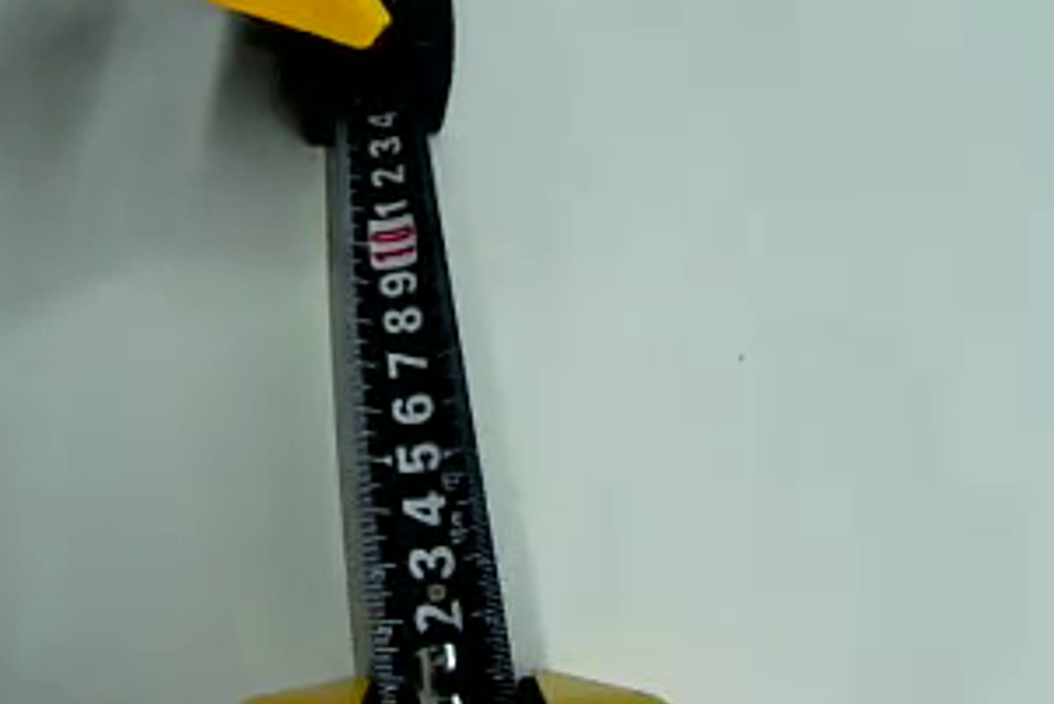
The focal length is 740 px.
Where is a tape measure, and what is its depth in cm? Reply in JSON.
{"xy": [421, 555], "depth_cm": 12.1}
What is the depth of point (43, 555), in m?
0.141
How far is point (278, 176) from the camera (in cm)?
18.9
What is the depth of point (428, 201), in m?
0.164
